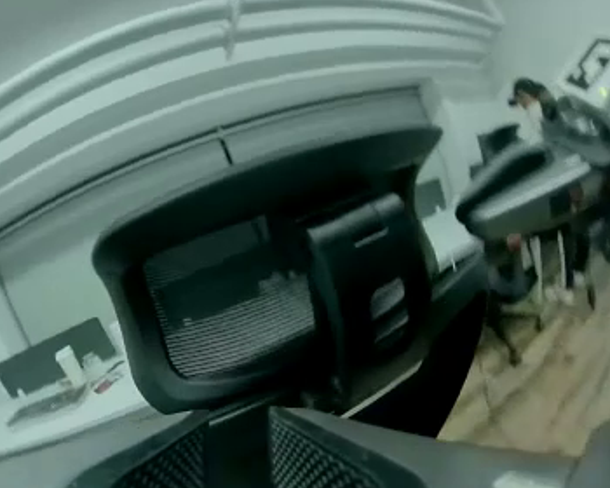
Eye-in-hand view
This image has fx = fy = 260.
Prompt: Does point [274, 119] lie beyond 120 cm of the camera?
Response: Yes.

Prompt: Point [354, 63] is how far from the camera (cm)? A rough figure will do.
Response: In this image, the depth of point [354, 63] is roughly 171 cm.

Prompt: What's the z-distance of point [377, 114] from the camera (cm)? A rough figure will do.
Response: The camera sees point [377, 114] at a depth of 200 cm.

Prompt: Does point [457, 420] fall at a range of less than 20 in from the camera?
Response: No.

